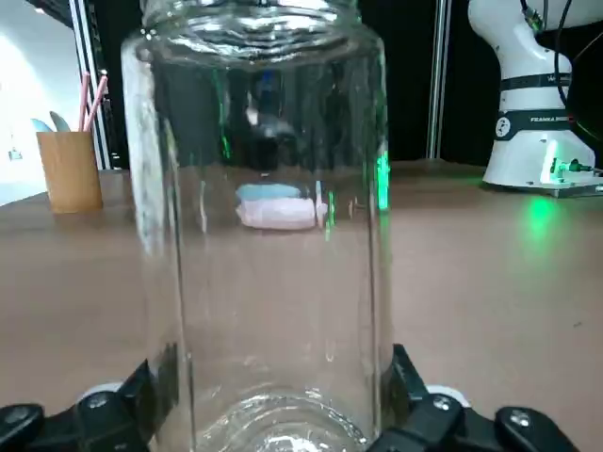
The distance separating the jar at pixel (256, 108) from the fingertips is 4.1 in.
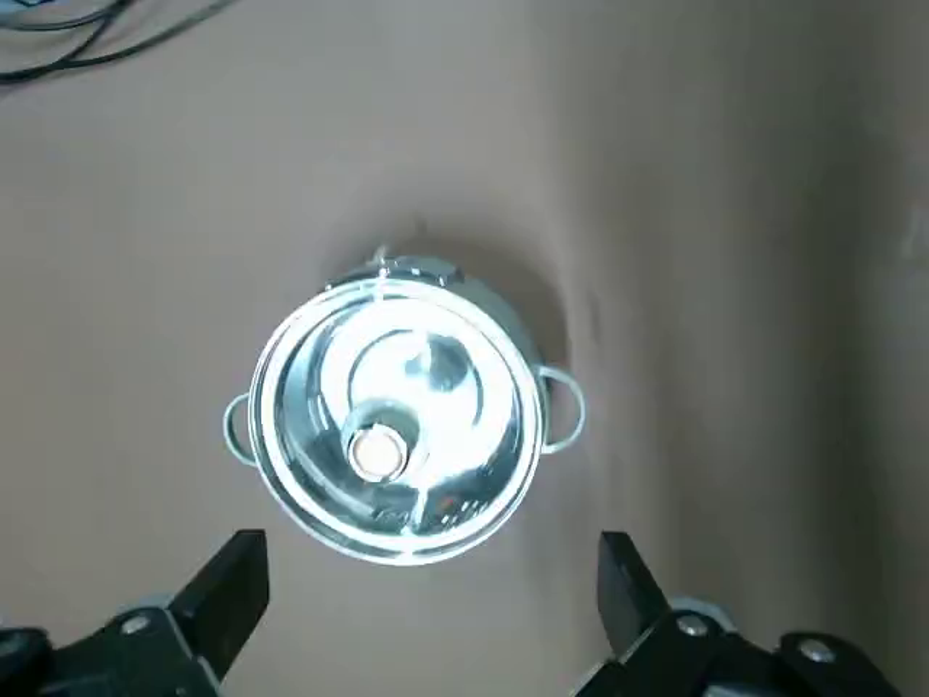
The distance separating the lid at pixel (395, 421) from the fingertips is 10.5 in.
